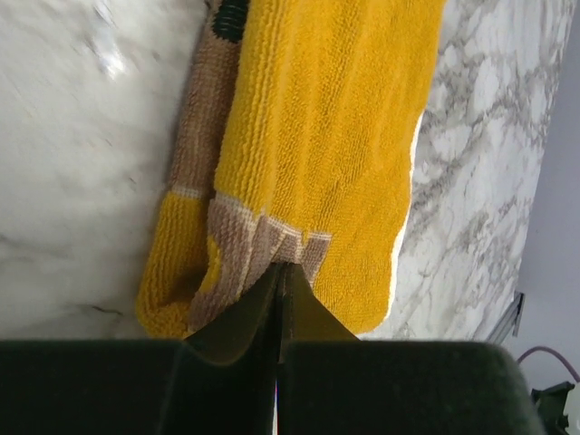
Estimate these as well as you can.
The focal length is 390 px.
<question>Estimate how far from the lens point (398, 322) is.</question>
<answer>273 mm</answer>
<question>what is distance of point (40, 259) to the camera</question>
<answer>91 mm</answer>
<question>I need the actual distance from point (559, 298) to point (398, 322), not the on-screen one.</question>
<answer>573 mm</answer>
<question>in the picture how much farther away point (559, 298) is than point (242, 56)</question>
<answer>566 mm</answer>
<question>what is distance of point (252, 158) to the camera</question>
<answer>112 mm</answer>
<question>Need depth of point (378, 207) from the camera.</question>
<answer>181 mm</answer>
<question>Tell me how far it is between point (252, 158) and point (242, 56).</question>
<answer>28 mm</answer>
